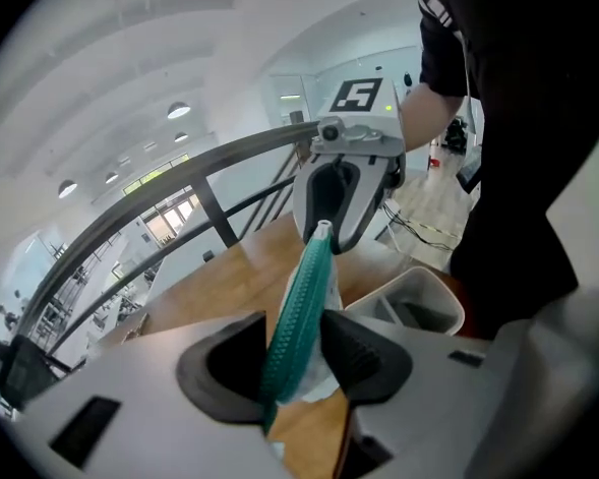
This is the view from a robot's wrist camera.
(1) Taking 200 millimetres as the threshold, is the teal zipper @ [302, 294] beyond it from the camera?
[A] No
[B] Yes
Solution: [A]
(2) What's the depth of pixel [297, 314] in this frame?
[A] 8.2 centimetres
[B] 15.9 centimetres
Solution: [A]
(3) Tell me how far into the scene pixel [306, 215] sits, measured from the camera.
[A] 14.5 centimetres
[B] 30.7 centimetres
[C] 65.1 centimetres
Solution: [A]
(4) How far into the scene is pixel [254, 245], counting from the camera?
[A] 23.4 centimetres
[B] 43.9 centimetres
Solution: [B]
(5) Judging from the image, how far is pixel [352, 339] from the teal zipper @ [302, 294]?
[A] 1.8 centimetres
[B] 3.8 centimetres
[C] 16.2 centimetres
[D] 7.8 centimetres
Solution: [B]
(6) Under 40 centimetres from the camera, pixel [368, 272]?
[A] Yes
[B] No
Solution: [A]
